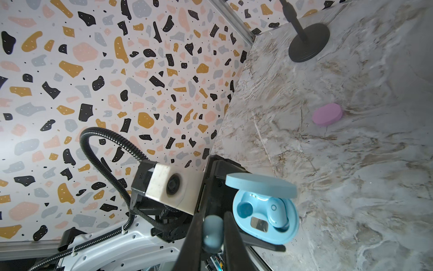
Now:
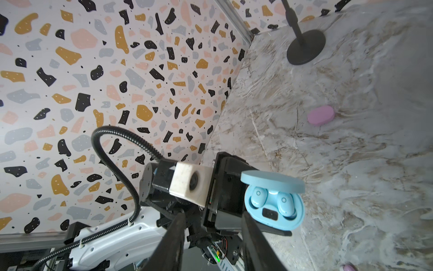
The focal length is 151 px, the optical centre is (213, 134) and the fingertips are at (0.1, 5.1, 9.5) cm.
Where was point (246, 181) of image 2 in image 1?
[230, 185]
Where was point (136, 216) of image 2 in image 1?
[130, 223]
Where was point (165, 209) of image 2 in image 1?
[158, 217]
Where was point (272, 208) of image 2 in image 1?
[261, 217]
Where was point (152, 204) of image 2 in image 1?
[139, 212]
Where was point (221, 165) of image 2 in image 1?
[212, 169]
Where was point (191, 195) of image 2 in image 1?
[169, 200]
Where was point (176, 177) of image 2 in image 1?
[153, 180]
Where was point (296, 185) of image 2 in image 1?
[275, 186]
